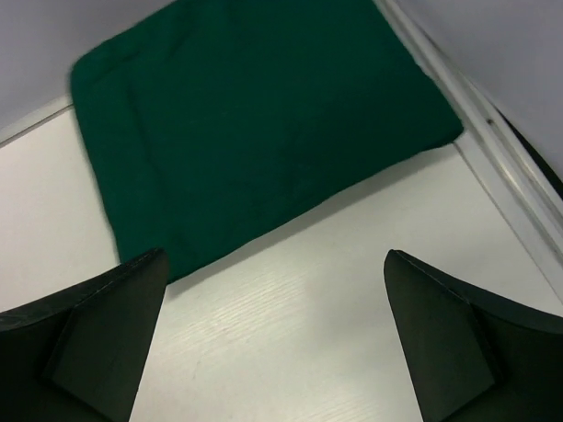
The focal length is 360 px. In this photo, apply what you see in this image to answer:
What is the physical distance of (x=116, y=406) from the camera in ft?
0.341

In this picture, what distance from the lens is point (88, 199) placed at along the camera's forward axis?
47.7 centimetres

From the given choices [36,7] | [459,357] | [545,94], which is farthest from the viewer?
[36,7]

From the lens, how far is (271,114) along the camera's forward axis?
38.8cm

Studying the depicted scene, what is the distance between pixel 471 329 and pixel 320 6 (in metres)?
0.414

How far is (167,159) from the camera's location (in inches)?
15.50

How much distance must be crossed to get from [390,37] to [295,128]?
0.140 meters

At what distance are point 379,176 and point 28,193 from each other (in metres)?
0.473

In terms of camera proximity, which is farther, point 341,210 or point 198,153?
point 341,210

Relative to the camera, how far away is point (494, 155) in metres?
0.415

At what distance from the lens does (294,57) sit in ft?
1.308

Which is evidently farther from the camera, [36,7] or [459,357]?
[36,7]

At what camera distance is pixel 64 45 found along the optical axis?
18.38 inches

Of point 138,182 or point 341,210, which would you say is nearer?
point 138,182

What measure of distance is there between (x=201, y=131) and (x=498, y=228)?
33.8 centimetres

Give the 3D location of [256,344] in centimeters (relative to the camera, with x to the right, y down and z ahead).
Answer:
(-2.8, 14.9, 40.5)

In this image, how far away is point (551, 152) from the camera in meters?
0.397

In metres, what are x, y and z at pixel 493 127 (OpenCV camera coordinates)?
(0.252, -0.100, 0.429)

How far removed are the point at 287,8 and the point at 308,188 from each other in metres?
0.218

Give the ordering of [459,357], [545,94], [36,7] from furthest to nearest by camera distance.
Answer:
[36,7] > [545,94] > [459,357]

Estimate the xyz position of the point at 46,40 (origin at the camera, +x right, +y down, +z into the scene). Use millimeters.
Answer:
(-300, -218, 450)

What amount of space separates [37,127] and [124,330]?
0.542m

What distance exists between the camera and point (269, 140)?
1.250ft
